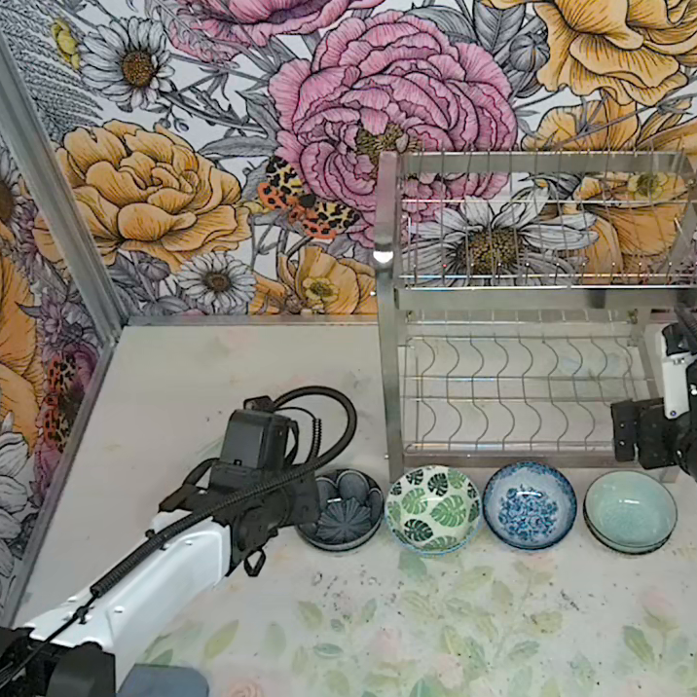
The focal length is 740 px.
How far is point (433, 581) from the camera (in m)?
0.939
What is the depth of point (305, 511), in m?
0.814
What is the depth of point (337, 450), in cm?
69.8
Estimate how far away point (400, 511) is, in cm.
95.1
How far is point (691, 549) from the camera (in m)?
0.972
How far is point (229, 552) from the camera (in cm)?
62.1
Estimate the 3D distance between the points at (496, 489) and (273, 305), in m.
0.532
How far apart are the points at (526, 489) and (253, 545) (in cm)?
42.6
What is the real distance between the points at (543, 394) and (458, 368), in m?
0.134
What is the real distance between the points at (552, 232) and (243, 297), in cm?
51.6
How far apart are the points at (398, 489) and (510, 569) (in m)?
0.178
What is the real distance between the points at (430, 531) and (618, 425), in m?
0.308
